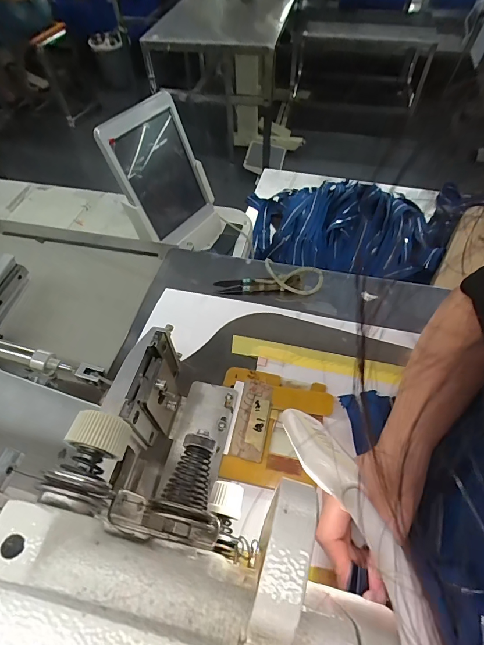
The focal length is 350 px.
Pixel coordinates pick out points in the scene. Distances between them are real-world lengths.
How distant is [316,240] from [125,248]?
0.425 meters

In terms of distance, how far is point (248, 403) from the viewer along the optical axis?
37.0cm

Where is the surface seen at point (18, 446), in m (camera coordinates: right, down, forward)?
(-0.165, 0.092, 0.260)

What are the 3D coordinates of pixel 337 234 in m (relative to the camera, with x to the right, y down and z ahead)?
(0.217, -0.199, 0.798)

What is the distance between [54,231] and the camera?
562mm

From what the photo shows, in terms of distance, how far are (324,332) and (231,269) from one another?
0.157 m

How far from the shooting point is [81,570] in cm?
8.9

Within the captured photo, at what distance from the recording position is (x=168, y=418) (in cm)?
33.0

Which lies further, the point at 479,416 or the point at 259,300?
the point at 259,300

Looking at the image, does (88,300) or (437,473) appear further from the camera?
(88,300)

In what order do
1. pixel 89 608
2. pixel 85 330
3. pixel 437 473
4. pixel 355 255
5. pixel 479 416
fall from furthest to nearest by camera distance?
pixel 355 255, pixel 85 330, pixel 479 416, pixel 437 473, pixel 89 608

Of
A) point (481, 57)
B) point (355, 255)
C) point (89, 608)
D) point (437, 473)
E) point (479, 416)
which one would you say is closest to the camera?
point (89, 608)

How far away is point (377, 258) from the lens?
77.1cm

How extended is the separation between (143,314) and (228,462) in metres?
0.219

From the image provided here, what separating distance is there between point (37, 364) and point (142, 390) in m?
0.097

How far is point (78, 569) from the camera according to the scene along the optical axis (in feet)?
0.295

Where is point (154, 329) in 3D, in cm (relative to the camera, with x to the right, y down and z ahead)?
(-7.5, 0.6, 30.3)

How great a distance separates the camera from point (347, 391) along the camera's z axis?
1.245ft

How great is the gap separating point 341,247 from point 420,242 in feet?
0.632

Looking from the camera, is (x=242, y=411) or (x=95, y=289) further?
(x=95, y=289)

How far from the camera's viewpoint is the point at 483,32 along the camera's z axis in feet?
4.161

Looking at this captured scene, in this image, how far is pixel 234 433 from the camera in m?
0.353

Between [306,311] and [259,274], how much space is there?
0.082m
